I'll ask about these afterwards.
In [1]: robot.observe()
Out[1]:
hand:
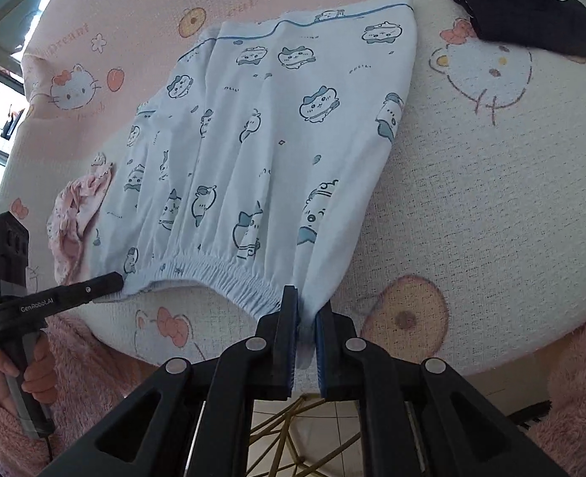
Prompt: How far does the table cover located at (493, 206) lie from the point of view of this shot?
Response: Its depth is about 4.4 inches.

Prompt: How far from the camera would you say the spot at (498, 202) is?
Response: The spot at (498, 202) sits about 4.4 inches away.

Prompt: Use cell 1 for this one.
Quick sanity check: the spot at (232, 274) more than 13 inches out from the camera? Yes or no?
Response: no

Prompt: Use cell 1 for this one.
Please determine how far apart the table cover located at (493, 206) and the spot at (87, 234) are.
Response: About 20.8 inches, straight-line.

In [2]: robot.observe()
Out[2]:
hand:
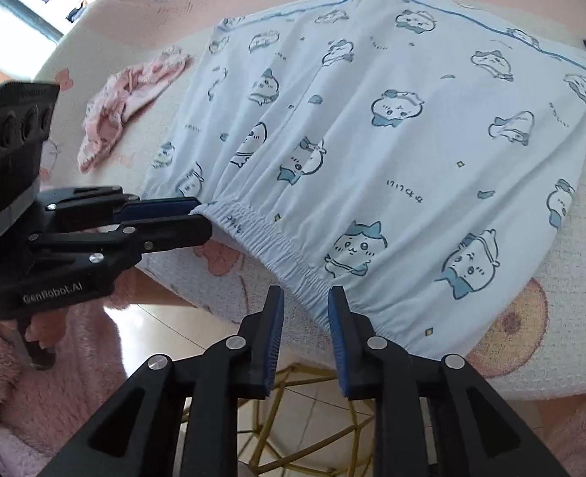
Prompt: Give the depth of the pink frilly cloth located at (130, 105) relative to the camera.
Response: It's roughly 12.3 inches from the lens.

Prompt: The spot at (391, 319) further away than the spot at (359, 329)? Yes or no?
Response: yes

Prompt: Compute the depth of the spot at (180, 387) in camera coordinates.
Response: 2.8 inches or so.

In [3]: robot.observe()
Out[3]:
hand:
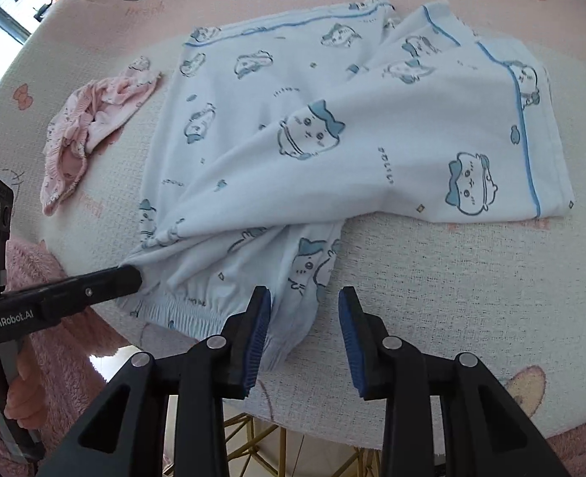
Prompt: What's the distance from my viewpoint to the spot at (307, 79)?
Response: The depth is 7.1 inches.

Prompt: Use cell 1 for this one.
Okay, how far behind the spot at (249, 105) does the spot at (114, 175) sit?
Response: About 5.4 inches further away.

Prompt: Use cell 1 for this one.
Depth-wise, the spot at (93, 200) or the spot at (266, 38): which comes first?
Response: the spot at (266, 38)

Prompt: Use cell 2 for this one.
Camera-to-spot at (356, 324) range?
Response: Approximately 3.7 inches.

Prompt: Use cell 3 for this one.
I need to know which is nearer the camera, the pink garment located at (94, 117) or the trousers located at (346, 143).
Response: The trousers are nearer the lens.

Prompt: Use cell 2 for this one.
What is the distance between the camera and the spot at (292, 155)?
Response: 6.9 inches from the camera.

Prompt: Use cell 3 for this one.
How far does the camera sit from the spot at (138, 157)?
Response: It's roughly 9.0 inches from the lens.

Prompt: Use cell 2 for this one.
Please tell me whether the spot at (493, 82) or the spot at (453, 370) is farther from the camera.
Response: I think the spot at (493, 82).

